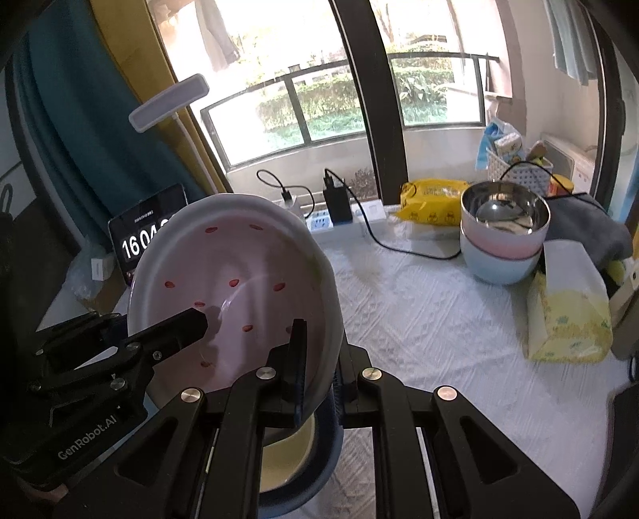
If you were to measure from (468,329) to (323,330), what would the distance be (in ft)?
0.747

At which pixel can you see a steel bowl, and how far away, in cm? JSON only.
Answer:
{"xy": [505, 211], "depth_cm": 23.9}

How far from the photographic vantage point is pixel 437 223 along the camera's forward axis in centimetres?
34.6

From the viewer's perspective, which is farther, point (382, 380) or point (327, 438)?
point (327, 438)

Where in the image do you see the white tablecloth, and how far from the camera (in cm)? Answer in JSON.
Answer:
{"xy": [439, 319], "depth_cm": 25.9}

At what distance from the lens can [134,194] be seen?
0.464 metres

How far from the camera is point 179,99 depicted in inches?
11.15

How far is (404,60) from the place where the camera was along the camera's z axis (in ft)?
4.228

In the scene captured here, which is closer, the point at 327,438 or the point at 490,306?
the point at 327,438

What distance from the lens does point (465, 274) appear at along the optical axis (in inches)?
11.53

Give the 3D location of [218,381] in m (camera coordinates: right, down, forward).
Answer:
(-0.061, 0.076, 0.133)

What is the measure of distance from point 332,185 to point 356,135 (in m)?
1.642

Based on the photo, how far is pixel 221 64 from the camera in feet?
4.205

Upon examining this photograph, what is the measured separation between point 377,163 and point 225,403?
518mm

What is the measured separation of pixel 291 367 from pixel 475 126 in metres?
2.250

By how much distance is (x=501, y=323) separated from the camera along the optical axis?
221mm

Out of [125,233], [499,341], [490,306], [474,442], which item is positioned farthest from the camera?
[125,233]

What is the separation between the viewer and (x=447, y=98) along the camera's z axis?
1.480 m

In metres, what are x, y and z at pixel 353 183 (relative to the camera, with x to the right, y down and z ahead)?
(0.285, -0.590, 1.789)
